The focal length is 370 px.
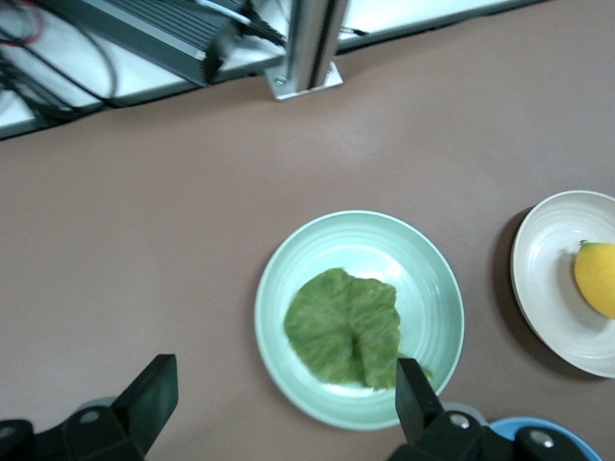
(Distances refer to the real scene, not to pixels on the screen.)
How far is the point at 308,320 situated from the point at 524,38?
477 mm

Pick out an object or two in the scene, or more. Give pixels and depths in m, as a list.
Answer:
- lettuce (341, 327): 0.347 m
- lemon (598, 277): 0.383 m

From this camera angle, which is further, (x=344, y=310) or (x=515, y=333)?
(x=515, y=333)

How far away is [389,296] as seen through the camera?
0.358m

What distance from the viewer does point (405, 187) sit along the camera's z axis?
417 mm

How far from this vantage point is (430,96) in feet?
1.490

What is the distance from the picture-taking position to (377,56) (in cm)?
45.8

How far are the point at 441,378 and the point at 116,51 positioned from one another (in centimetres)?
47.7

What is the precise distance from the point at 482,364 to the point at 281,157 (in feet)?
0.989

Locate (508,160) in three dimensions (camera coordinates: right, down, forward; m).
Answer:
(0.239, -0.089, 0.446)

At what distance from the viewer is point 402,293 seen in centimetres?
37.7

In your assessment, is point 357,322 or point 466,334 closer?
point 357,322

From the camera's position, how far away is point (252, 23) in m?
0.387

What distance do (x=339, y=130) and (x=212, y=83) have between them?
0.151 meters

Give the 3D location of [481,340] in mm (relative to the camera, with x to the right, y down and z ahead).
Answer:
(178, 110, 384)

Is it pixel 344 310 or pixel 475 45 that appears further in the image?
pixel 475 45

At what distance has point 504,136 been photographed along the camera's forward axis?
1.492 feet

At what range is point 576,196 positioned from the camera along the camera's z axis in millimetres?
416
